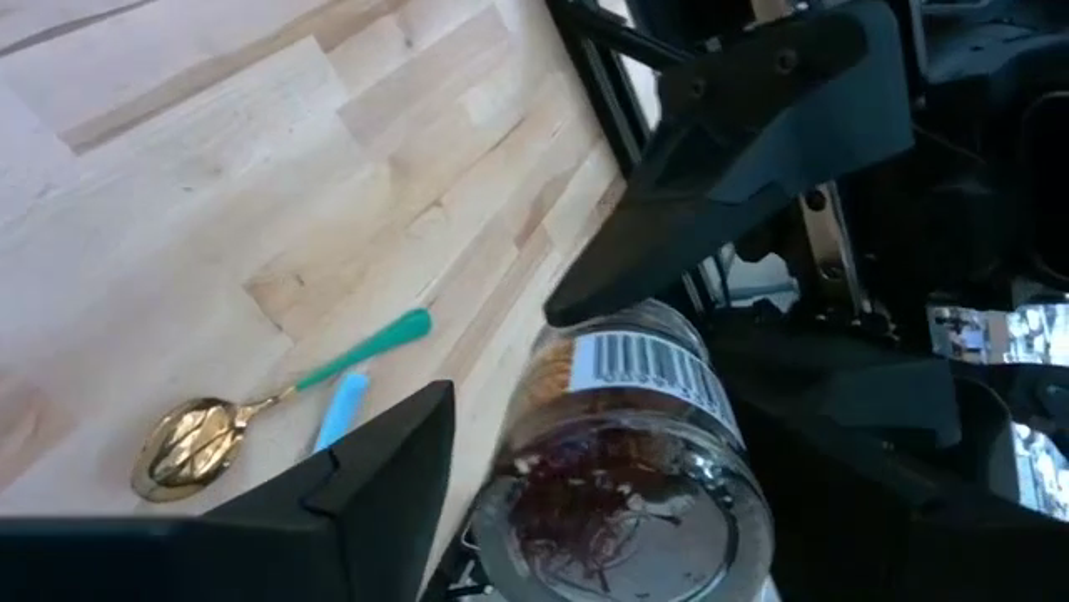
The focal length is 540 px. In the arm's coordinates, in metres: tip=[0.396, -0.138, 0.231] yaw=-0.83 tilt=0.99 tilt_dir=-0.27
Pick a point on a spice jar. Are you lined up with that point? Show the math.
Spice jar: at (627, 452)
Where the gripper would land if lowered straight down: (158, 382)
Offset right in the picture ≈ -0.032 m (as if seen from straight overhead; perspective puts the point's pixel right of the landing spot)
Offset up in the picture ≈ -0.004 m
Picture right, in the arm's axes = (cos(yaw), sin(yaw)) = (cos(-0.83), sin(-0.83)) = (0.675, -0.738)
Picture up, in the arm's axes = (-sin(yaw), cos(yaw)) = (0.738, 0.675)
Move = offset right × picture right + offset up × picture up = -0.032 × (0.675, -0.738) + (-0.004) × (0.738, 0.675) = (-0.025, 0.021) m
Goal = tip + move = (0.396, -0.138) + (-0.025, 0.021) = (0.371, -0.117) m
Length of the move = √((-0.025)² + 0.021²) = 0.033 m
Lined up (within 0.02 m)? 0.033 ≥ 0.02, so no
